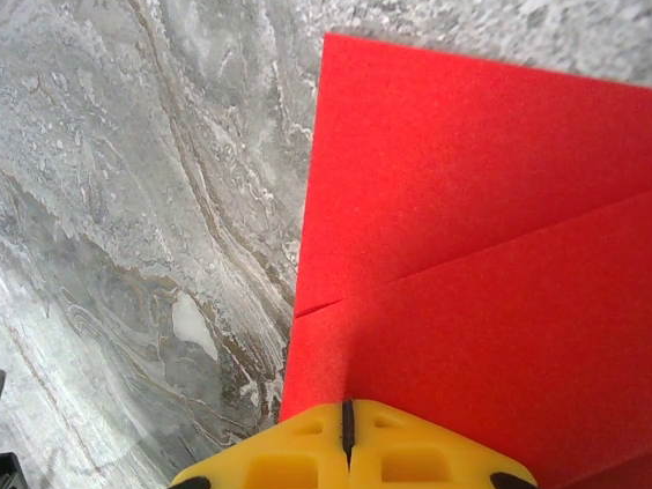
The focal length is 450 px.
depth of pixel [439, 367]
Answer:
Around 3 inches
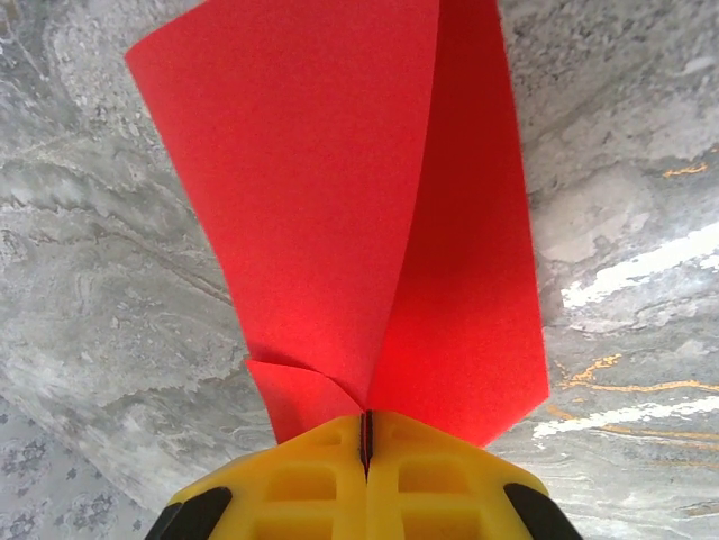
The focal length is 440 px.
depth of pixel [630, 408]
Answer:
Around 4 inches
